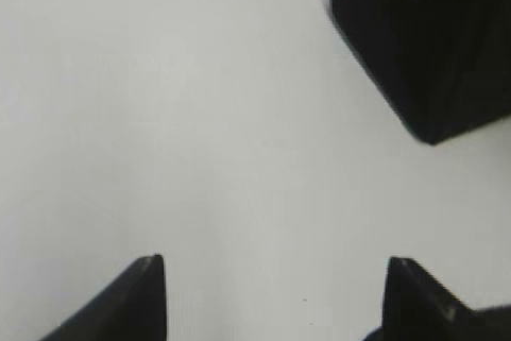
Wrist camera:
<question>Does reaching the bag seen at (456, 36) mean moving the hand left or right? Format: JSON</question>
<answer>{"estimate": "right"}</answer>
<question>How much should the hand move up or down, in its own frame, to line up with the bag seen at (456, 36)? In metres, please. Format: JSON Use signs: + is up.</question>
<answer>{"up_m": 0.026}</answer>
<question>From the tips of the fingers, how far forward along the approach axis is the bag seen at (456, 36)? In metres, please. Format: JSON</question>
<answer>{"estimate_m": 0.220}</answer>
